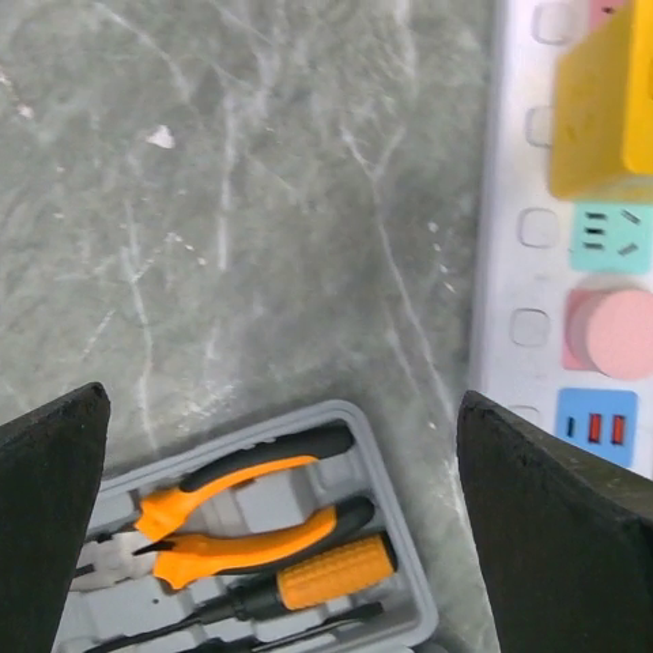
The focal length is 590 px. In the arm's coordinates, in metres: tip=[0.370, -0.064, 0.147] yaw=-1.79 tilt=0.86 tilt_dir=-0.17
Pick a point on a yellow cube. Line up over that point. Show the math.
Yellow cube: pixel (614, 162)
Where the gripper would land: (310, 357)
Error right in the image ~ 0.104 m
Error up in the image ~ 0.072 m
Image right, in the arm's axes = (cos(yaw), sin(yaw)) = (cos(-1.79), sin(-1.79)) = (-0.217, -0.976)
Image up, in the arm's axes = (-sin(yaw), cos(yaw)) = (0.976, -0.217)
Move = error right * image right + error up * image up = 0.104 * (-0.217, -0.976) + 0.072 * (0.976, -0.217) = (0.048, -0.117) m
Target = tip + move = (0.370, -0.064) + (0.048, -0.117) = (0.418, -0.181) m
Distance to move = sqrt(0.048**2 + (-0.117)**2) = 0.126 m
Already lined up (within 0.02 m)? 0.126 >= 0.02, so no
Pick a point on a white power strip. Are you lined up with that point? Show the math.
White power strip: pixel (561, 248)
Where the gripper would land: (310, 357)
Error right in the image ~ 0.107 m
Error up in the image ~ 0.050 m
Image right, in the arm's axes = (cos(yaw), sin(yaw)) = (cos(-1.79), sin(-1.79)) = (-0.217, -0.976)
Image up, in the arm's axes = (-sin(yaw), cos(yaw)) = (0.976, -0.217)
Move = error right * image right + error up * image up = 0.107 * (-0.217, -0.976) + 0.050 * (0.976, -0.217) = (0.026, -0.115) m
Target = tip + move = (0.370, -0.064) + (0.026, -0.115) = (0.396, -0.179) m
Distance to move = sqrt(0.026**2 + (-0.115)**2) = 0.118 m
Lined up (within 0.02 m)? 0.118 >= 0.02, so no
